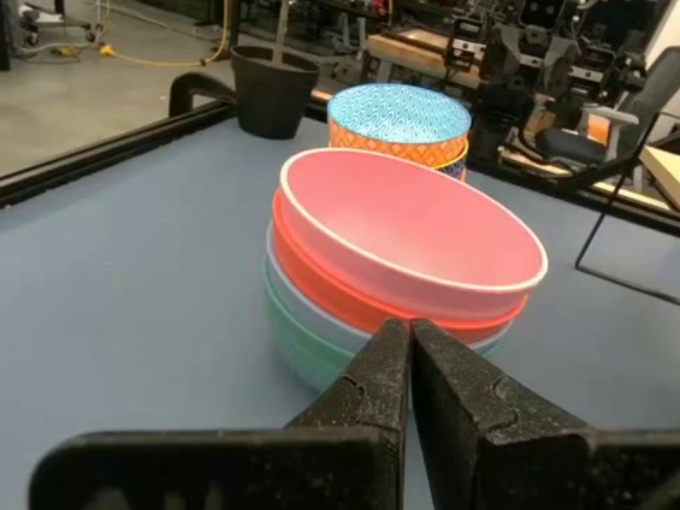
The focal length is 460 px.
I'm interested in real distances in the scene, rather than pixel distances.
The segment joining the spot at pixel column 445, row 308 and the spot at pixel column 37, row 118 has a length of 260 cm.
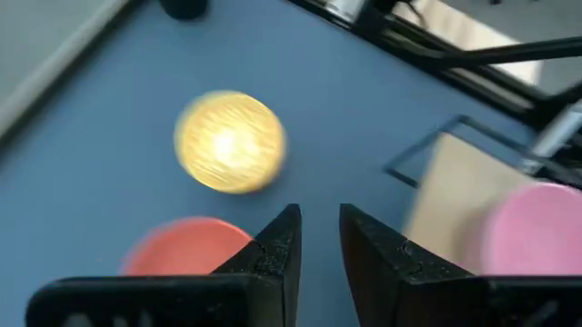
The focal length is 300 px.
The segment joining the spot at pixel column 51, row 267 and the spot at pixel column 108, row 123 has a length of 21 cm.
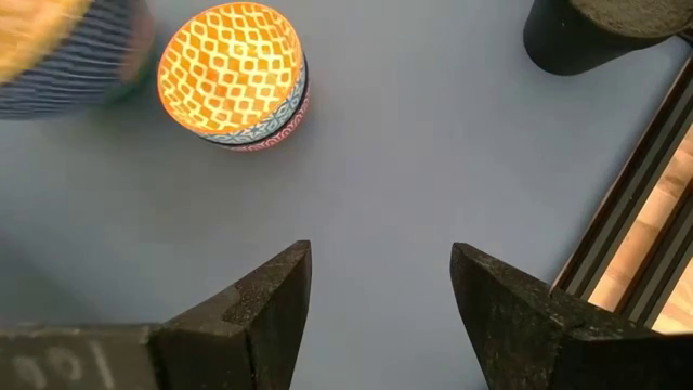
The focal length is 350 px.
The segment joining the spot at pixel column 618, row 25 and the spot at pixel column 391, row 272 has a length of 26 cm.
